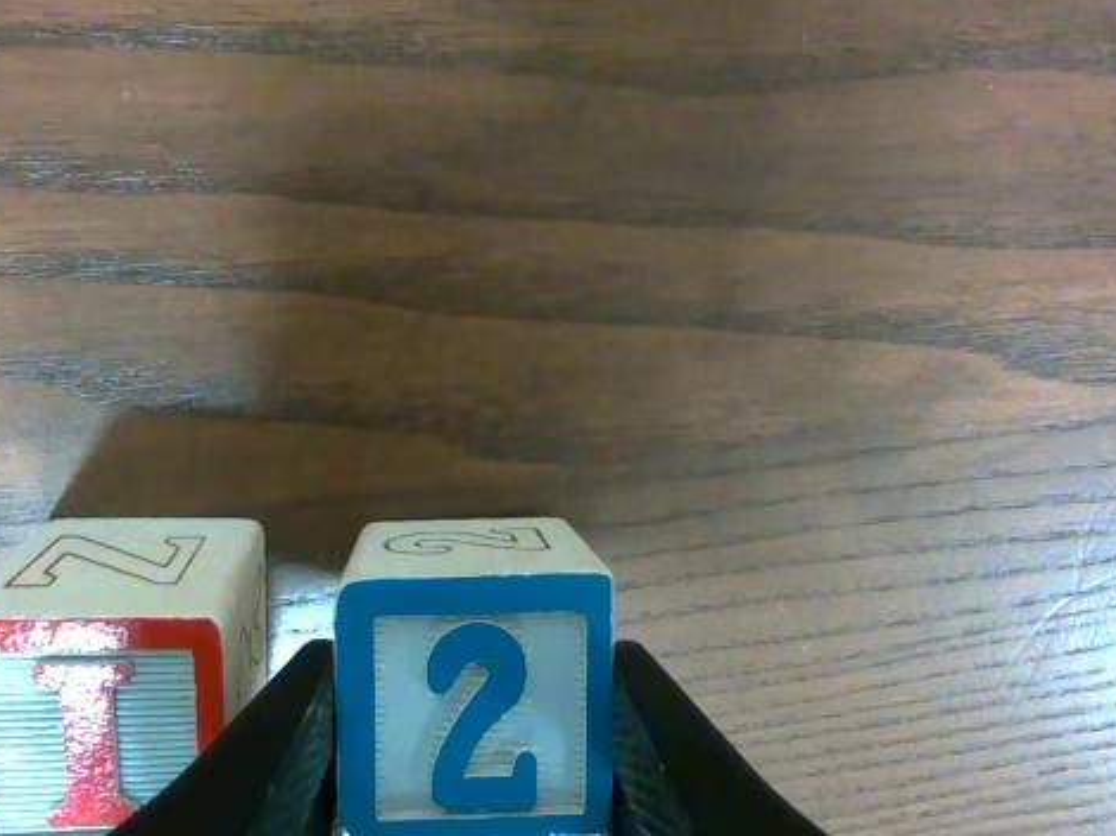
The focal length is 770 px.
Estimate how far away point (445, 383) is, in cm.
10.8
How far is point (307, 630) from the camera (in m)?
0.113
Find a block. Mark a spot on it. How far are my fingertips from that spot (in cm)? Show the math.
Where the fingertips would meet: at (459, 682), depth ≈ 9.5 cm
Block: at (473, 609), depth ≈ 7.8 cm
Ahead = object depth - fingertip depth = 7.8 - 9.5 = -1.7 cm
Right of the fingertips ≈ 0.2 cm
Down from the fingertips ≈ -1.4 cm
Straight-line distance = sqrt(ahead^2 + right^2 + down^2) = sqrt((-1.7)^2 + 0.2^2 + (-1.4)^2) = 2.2 cm
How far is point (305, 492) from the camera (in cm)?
10.9
